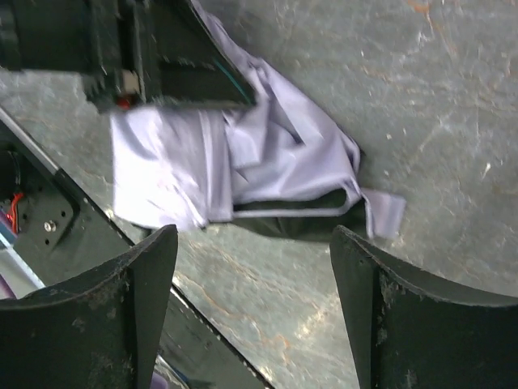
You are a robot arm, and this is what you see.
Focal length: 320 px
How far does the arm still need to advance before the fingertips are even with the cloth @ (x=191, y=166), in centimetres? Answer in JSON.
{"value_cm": 6.1}
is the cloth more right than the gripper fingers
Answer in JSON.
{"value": false}
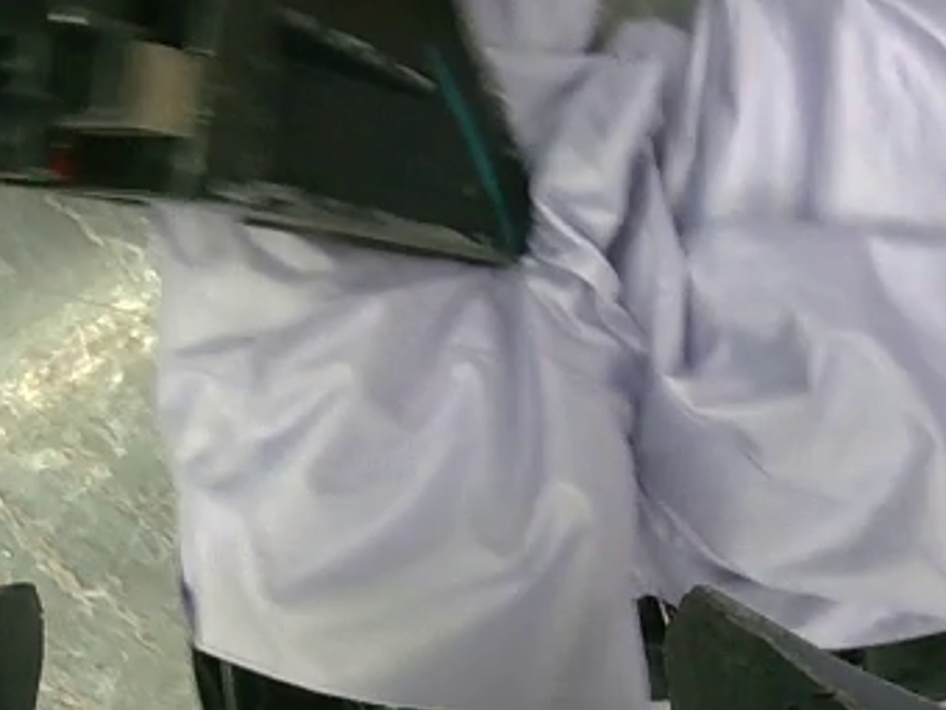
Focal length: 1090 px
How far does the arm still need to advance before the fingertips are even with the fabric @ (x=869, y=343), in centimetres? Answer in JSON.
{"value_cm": 3.9}
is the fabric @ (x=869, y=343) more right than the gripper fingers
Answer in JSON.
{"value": true}
